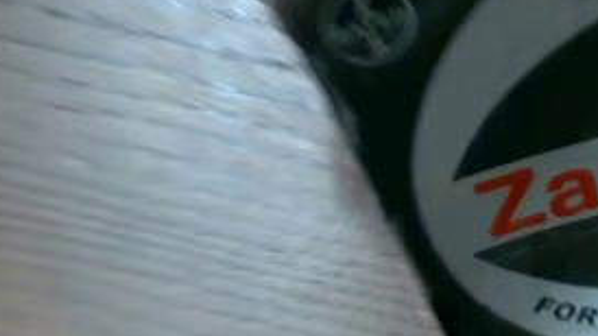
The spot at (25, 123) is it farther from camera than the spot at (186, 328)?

no

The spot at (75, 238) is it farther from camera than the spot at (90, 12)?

yes

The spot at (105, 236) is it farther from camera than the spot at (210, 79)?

yes

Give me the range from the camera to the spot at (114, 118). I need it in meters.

0.098

